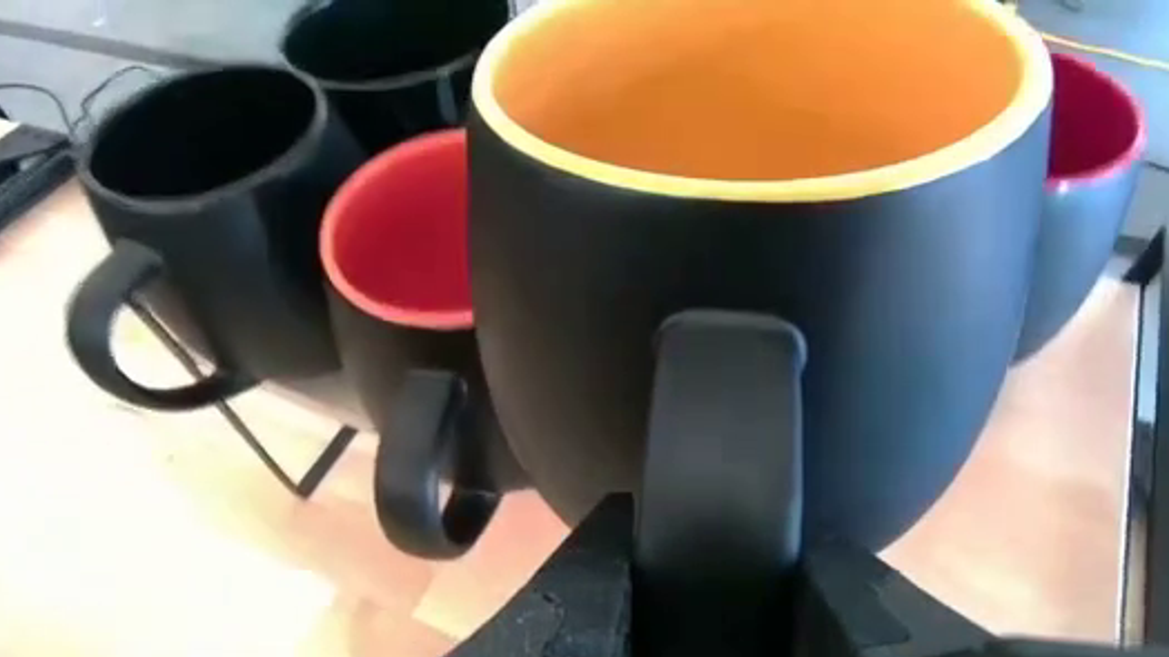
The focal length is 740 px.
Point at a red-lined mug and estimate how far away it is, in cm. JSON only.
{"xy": [395, 219], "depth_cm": 23.6}
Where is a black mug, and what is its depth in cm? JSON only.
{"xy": [221, 157], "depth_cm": 29.6}
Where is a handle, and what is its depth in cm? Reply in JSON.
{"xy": [720, 488], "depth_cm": 8.6}
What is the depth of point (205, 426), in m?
0.516
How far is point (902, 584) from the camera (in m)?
0.075
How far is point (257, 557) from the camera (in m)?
0.452
